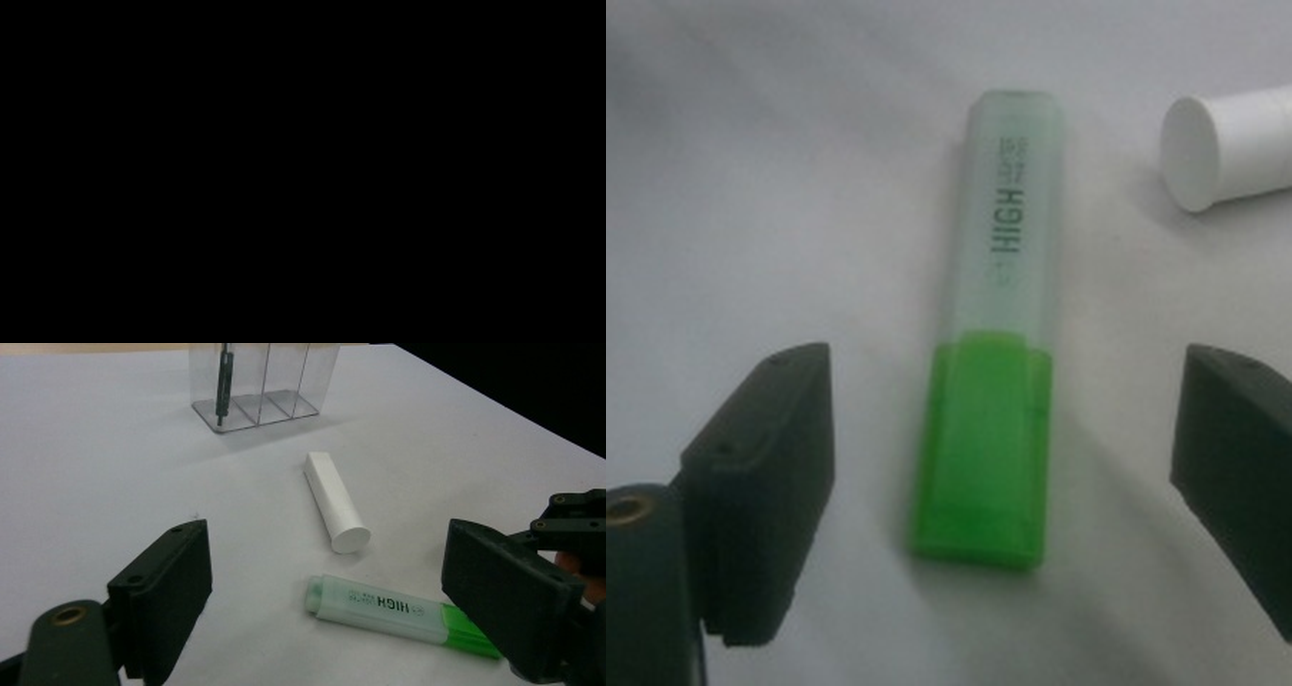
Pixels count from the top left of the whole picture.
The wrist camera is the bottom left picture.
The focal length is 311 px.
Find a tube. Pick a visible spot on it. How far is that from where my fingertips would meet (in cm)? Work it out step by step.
Where the fingertips would meet: pixel (329, 535), depth ≈ 11.4 cm
Tube: pixel (332, 495), depth ≈ 22.1 cm
Ahead = object depth - fingertip depth = 22.1 - 11.4 = 10.7 cm
Right of the fingertips ≈ 1.1 cm
Down from the fingertips ≈ -2.1 cm
Straight-line distance = sqrt(ahead^2 + right^2 + down^2) = sqrt(10.7^2 + 1.1^2 + (-2.1)^2) = 11.0 cm
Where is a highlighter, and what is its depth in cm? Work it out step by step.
Pixel: (386, 609)
Edges: (400, 636), (410, 596)
Apparent size = sqrt((410 - 400)^2 + (636 - 596)^2) = 41 px
Physical size ≈ 2.4 cm
Depth = focal length * physical size / apparent size = 311 * 2.4 / 41 = 18.2 cm
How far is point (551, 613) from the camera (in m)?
0.064
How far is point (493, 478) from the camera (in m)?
0.332
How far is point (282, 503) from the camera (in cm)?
23.5
